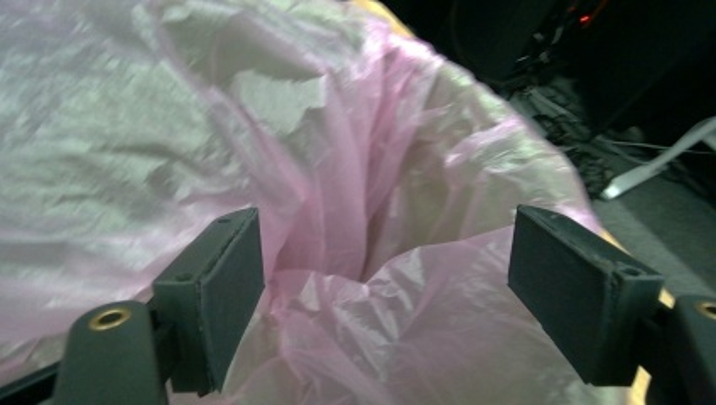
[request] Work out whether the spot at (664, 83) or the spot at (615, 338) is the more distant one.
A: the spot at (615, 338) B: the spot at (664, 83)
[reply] B
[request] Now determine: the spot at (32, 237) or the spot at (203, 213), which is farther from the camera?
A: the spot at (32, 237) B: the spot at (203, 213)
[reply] B
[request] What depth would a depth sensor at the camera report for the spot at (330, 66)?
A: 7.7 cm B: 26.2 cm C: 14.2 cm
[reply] C
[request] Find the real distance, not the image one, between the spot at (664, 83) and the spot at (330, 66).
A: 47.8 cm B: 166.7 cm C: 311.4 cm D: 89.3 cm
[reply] B
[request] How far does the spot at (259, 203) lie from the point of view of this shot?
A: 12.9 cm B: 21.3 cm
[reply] A
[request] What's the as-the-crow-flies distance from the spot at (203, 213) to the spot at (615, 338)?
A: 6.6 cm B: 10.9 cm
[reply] B
